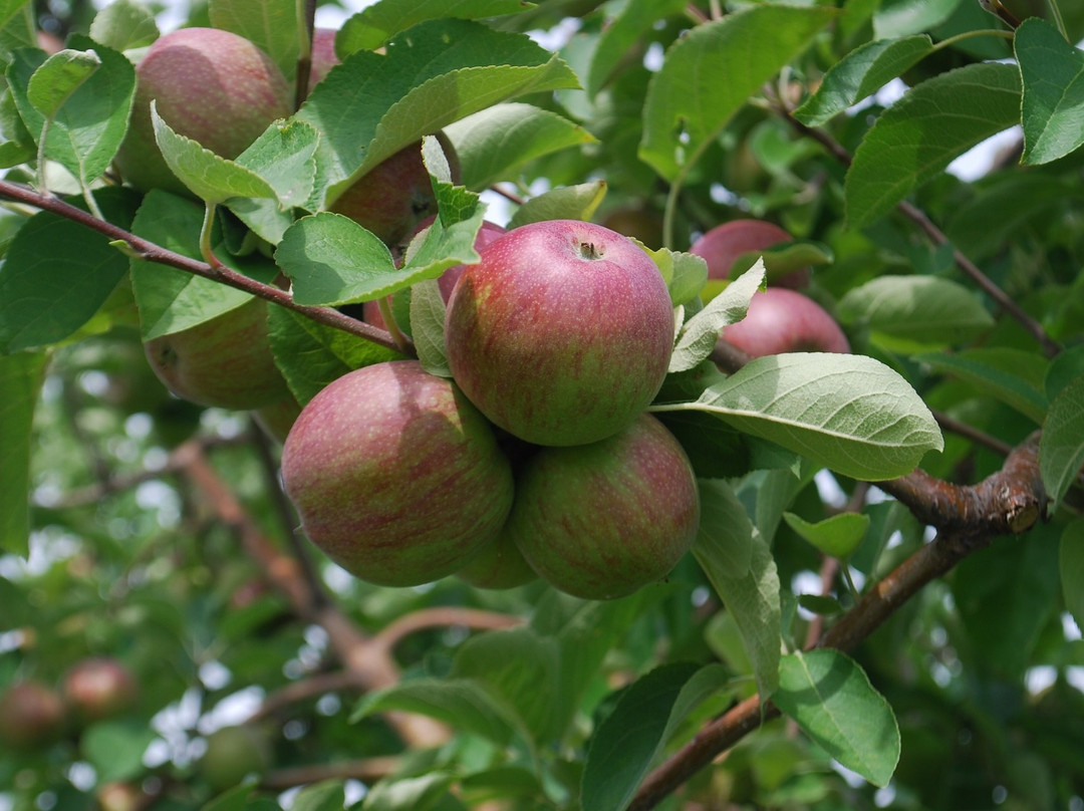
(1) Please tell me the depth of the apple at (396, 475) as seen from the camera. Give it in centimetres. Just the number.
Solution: 48.6
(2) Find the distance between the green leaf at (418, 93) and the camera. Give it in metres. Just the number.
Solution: 0.501
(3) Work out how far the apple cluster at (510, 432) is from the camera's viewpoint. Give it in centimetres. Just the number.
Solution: 49.5
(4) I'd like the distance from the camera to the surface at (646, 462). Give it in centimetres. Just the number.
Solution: 49.7
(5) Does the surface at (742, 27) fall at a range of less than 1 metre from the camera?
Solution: yes
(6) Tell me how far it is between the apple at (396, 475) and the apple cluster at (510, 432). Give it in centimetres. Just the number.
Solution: 3.7
